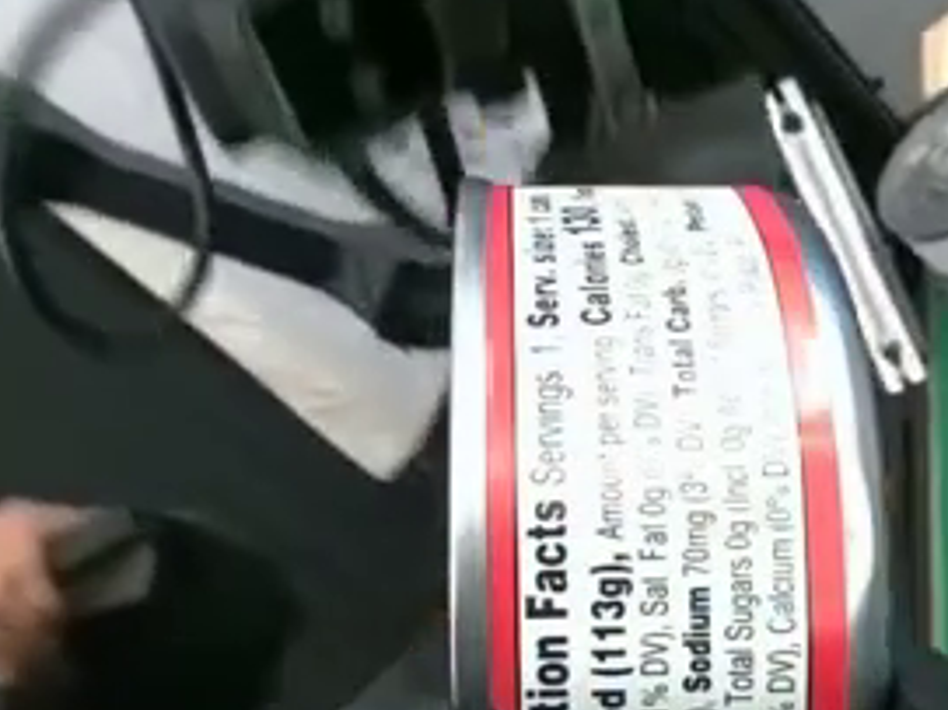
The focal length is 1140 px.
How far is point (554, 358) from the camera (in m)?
0.089
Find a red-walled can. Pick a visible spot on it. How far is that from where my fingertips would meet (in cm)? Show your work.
Where the fingertips would meet: at (680, 679), depth ≈ 10.9 cm
Red-walled can: at (666, 438), depth ≈ 8.7 cm
Forward = object depth - fingertip depth = 8.7 - 10.9 = -2.2 cm
Right of the fingertips ≈ -0.3 cm
Down from the fingertips ≈ -2.2 cm
Straight-line distance = √(forward² + right² + down²) = √((-2.2)² + (-0.3)² + (-2.2)²) = 3.1 cm
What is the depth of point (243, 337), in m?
2.363
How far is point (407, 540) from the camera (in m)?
2.466
